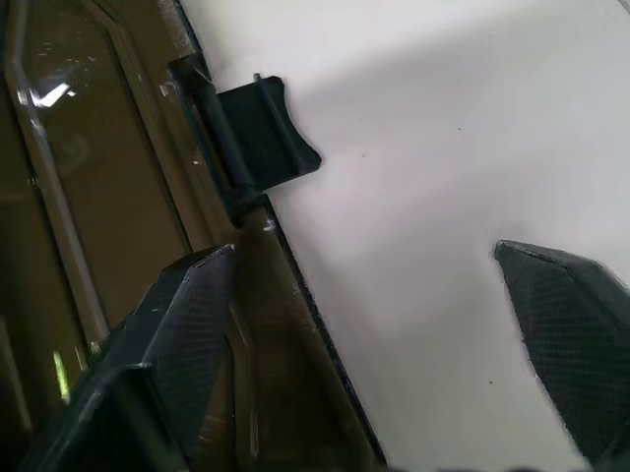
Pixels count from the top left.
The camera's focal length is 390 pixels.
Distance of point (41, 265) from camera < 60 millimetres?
no
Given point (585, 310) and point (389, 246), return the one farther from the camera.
point (389, 246)
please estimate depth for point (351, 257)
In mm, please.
approx. 107 millimetres
